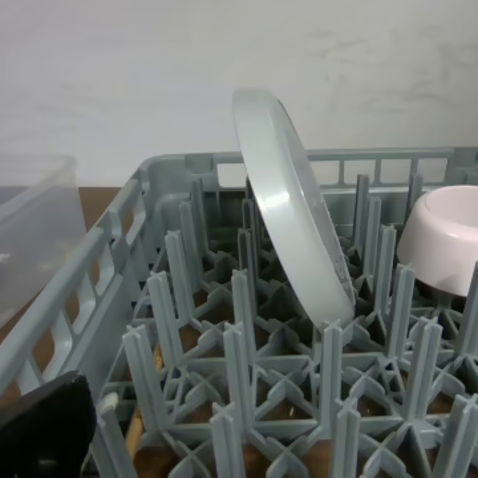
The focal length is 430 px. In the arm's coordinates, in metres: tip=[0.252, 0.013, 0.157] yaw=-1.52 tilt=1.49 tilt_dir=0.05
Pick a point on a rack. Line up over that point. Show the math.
Rack: pixel (138, 211)
Spot straight below the gripper: below the image
Offset right in the image: about -0.145 m
Offset up in the image: about 0.292 m
Image right, in the arm's axes = (cos(yaw), sin(yaw)) = (cos(-1.52), sin(-1.52)) = (0.051, -0.999)
Image up, in the arm's axes = (-sin(yaw), cos(yaw)) = (0.999, 0.051)
Move = offset right * image right + offset up * image up = -0.145 * (0.051, -0.999) + 0.292 * (0.999, 0.051) = (0.284, 0.160) m
Target = tip + move = (0.252, 0.013) + (0.284, 0.160) = (0.536, 0.173) m
Length of the move = sqrt(0.284^2 + 0.160^2) = 0.326 m
Lined up to begin with (within 0.02 m)? 0.326 >= 0.02, so no
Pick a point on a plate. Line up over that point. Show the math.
Plate: pixel (291, 199)
Spot straight below the gripper: below the image
Offset right in the image: about -0.002 m
Offset up in the image: about 0.146 m
Image right, in the arm's axes = (cos(yaw), sin(yaw)) = (cos(-1.52), sin(-1.52)) = (0.051, -0.999)
Image up, in the arm's axes = (-sin(yaw), cos(yaw)) = (0.999, 0.051)
Move = offset right * image right + offset up * image up = -0.002 * (0.051, -0.999) + 0.146 * (0.999, 0.051) = (0.146, 0.009) m
Target = tip + move = (0.252, 0.013) + (0.146, 0.009) = (0.398, 0.022) m
Length of the move = sqrt(0.146^2 + 0.009^2) = 0.146 m
Lined up to begin with (within 0.02 m)? 0.146 >= 0.02, so no
